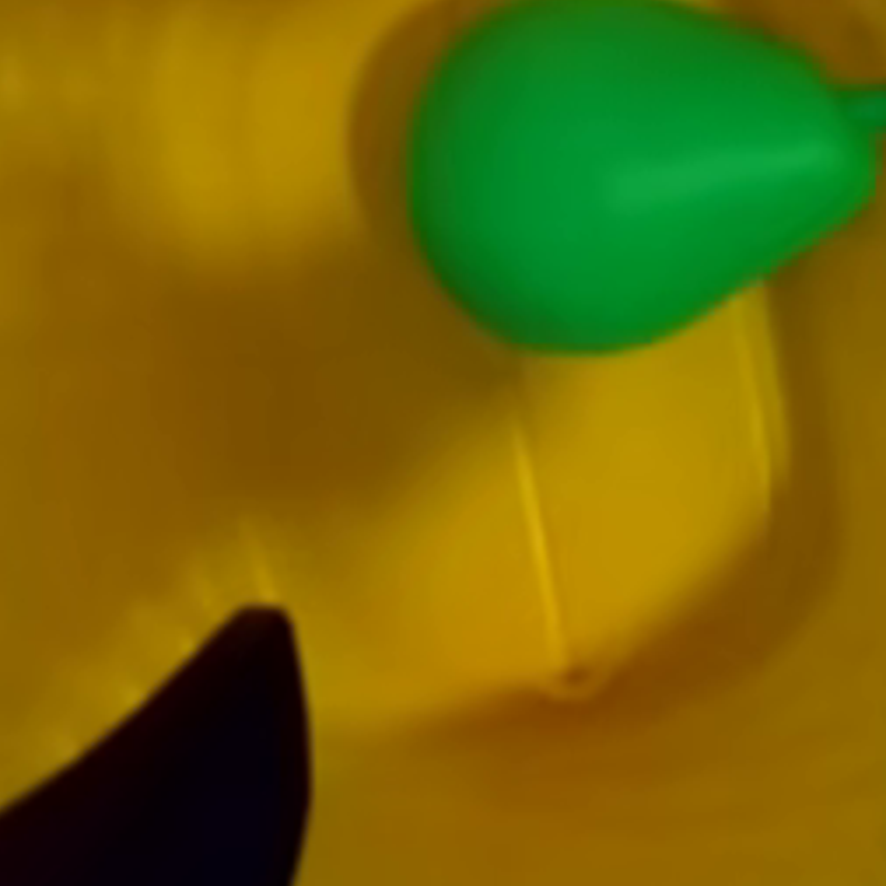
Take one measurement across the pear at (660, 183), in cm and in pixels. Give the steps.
Actual size ≈ 6.4 cm
Opposite edges: (605, 354), (716, 10)
Size in the image = √((716 - 605)² + (354 - 10)²) = 361 px
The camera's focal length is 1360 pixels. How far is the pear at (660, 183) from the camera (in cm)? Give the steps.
Depth = focal length × actual size / size in the image = 1360 × 6.4 / 361 = 24.1 cm
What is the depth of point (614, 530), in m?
0.293
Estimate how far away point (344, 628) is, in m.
0.290
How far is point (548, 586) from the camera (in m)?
0.295
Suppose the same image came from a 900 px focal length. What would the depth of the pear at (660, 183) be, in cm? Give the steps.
Depth = focal length × actual size / size in the image = 900 × 6.4 / 361 = 16.0 cm
